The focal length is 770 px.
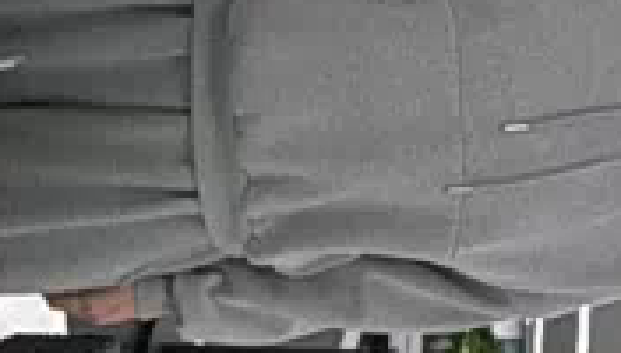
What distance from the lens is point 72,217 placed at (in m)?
0.750

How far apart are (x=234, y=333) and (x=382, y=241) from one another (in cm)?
24.5

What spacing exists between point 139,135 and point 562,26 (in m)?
0.395

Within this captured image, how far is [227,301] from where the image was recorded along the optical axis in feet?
2.741

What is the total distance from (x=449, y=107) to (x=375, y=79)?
0.070 m

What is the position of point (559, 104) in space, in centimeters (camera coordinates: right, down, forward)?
(22.3, -6.5, 66.4)

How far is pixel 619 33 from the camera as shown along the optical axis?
2.152ft

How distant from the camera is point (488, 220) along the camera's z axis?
2.222ft

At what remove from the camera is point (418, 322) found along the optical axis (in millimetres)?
814

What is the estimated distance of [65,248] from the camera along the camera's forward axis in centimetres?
78.0

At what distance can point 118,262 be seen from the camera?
30.86 inches

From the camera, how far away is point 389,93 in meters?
0.669

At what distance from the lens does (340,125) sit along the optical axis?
0.679 m

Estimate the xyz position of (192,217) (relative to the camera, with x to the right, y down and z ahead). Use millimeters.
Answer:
(-109, 37, 750)

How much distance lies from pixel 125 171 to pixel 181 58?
0.116 m

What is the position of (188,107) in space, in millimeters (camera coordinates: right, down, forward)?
(-109, -64, 714)

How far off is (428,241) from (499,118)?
0.128m

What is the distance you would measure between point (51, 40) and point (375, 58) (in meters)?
0.297
